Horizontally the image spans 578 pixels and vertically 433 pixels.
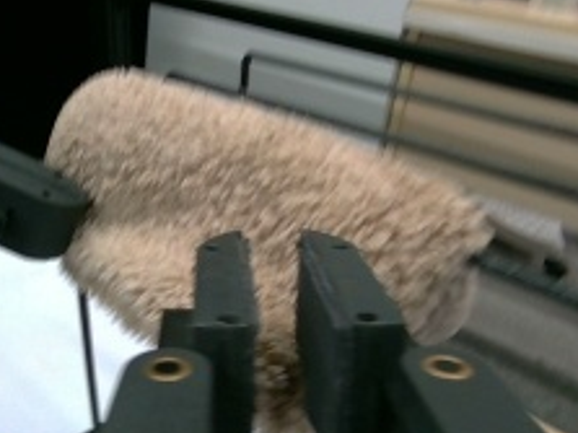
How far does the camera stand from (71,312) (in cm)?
48.0

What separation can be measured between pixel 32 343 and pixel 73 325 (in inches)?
1.48

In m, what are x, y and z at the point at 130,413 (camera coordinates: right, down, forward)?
(-0.017, 0.021, 0.058)

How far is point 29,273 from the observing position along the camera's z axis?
0.52 m

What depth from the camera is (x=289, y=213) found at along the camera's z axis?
0.14 m

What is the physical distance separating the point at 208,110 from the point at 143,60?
1553mm

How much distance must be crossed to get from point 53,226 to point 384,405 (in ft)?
0.37

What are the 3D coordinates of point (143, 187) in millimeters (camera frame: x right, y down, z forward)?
(-40, -8, 153)

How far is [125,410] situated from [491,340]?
5.032 ft

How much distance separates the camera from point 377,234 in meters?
0.13

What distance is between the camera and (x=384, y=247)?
12.3 cm

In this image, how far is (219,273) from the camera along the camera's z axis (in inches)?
3.49

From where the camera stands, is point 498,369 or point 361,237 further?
point 498,369

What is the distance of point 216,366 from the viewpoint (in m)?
0.07

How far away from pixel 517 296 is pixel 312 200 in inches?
65.10

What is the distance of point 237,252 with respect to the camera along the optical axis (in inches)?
3.81

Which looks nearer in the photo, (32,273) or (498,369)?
(32,273)

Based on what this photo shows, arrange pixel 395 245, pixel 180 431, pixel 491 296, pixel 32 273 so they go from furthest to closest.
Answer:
pixel 491 296, pixel 32 273, pixel 395 245, pixel 180 431

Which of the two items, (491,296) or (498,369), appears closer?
(498,369)

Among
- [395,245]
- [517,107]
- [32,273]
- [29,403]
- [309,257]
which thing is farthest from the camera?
[517,107]

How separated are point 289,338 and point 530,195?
1.40m

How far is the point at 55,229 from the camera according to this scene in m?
0.15

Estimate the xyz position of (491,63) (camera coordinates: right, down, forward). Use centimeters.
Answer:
(32.8, -25.1, 98.4)
